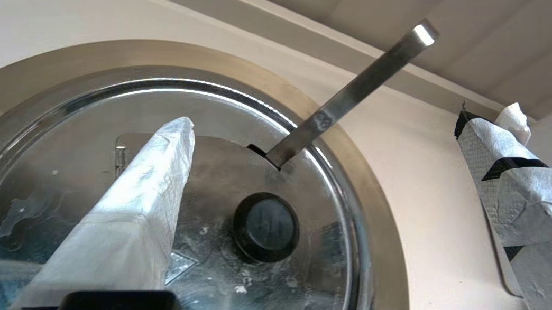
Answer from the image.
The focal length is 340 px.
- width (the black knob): 0.04 m
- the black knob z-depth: 0.21 m
